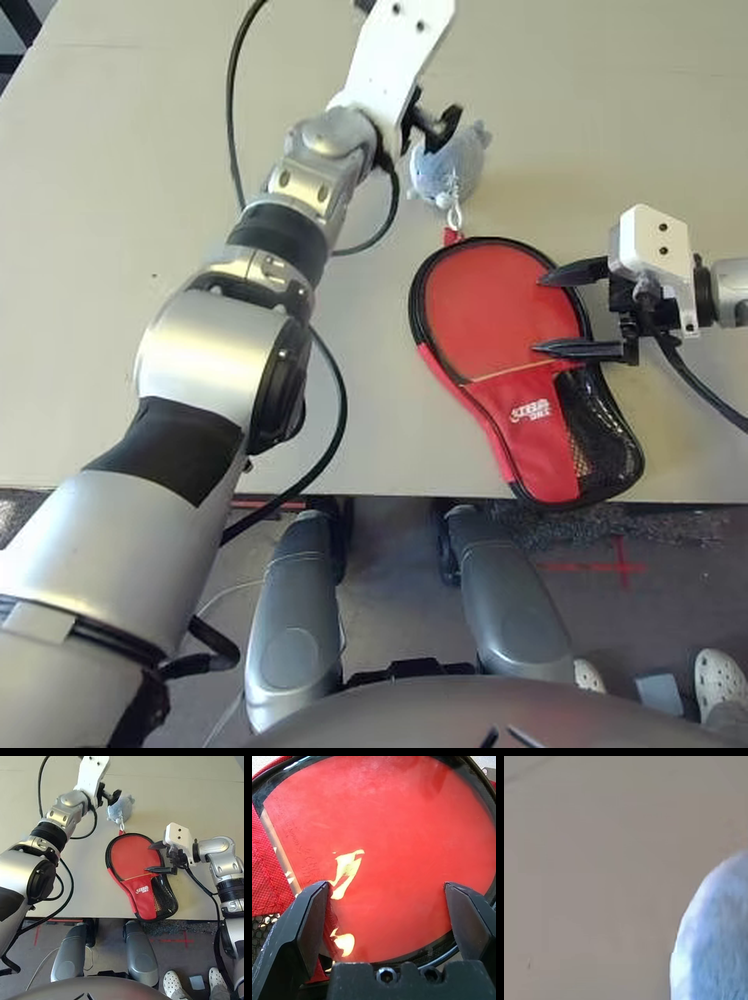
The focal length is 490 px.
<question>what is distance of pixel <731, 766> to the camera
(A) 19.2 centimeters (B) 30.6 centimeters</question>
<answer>(B)</answer>
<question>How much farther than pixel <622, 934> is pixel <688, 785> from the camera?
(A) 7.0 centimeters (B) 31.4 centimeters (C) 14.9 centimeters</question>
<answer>(A)</answer>
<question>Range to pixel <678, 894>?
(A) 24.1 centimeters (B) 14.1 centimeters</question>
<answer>(A)</answer>
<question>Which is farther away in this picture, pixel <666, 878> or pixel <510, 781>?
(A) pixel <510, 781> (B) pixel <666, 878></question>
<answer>(A)</answer>
